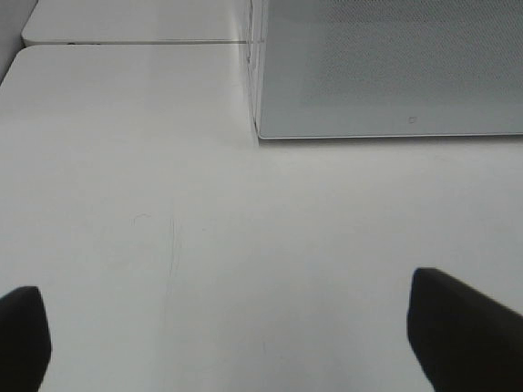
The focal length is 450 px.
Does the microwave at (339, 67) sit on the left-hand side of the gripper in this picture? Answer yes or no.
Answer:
no
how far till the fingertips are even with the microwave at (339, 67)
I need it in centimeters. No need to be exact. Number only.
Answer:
37
